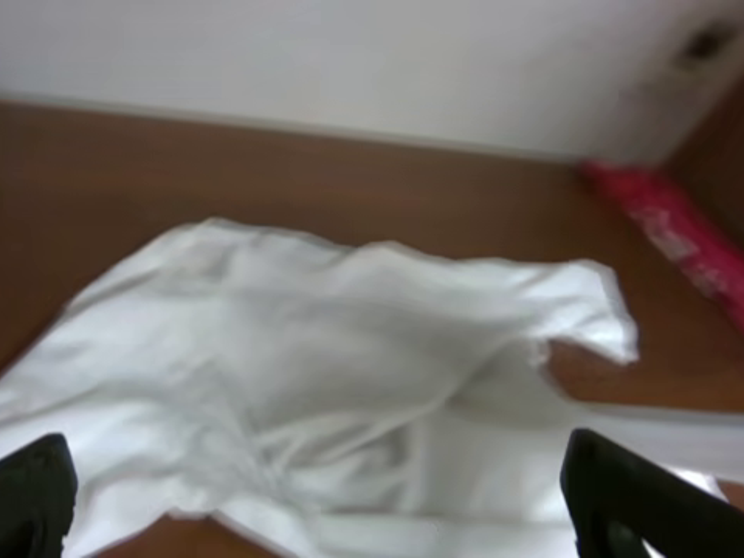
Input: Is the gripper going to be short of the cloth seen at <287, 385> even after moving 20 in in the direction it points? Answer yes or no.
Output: no
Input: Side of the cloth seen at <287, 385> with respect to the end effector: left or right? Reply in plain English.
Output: In this image, the cloth seen at <287, 385> sits on the gripper's left.
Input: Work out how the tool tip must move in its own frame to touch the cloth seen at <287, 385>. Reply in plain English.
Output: In the end effector's own frame, reaching the cloth seen at <287, 385> takes a move of 1.0 in left, 6.2 in down and 8.8 in forward.
